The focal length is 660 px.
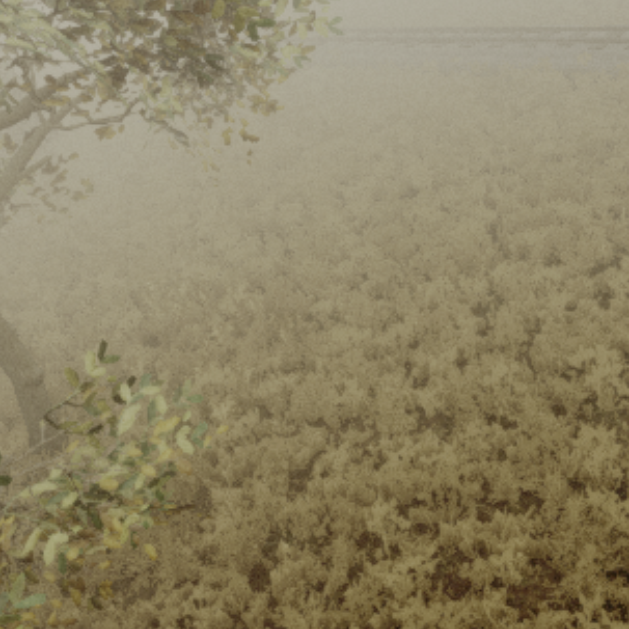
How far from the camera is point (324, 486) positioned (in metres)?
8.41

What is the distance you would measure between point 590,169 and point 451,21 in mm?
17757

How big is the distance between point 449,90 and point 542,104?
151 inches

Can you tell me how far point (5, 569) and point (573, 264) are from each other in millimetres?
8845

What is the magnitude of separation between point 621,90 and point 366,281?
36.8 ft

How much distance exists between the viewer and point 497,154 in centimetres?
1584

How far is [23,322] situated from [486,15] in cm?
2366

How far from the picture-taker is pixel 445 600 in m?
7.15

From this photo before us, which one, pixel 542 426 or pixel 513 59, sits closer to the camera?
pixel 542 426

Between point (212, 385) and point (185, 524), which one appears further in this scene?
point (212, 385)

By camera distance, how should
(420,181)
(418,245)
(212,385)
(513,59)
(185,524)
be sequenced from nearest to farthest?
1. (185,524)
2. (212,385)
3. (418,245)
4. (420,181)
5. (513,59)

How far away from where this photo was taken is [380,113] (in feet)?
61.3

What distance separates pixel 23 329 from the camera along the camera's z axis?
42.1 ft

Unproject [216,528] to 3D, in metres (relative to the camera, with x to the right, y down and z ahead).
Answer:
(-1.01, 2.28, 8.07)

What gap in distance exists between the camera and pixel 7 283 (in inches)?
565

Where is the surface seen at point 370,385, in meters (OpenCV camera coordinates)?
(0.88, 0.97, 10.03)

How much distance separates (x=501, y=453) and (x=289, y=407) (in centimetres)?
298

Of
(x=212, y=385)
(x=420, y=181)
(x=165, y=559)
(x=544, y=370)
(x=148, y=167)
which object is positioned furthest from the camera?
(x=148, y=167)

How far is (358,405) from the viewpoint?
960 cm

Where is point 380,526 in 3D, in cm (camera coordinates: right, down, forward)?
(75, 215, 738)

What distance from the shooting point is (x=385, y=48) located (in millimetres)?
24641

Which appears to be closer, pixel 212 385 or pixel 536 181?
pixel 212 385

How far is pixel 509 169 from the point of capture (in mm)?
15130
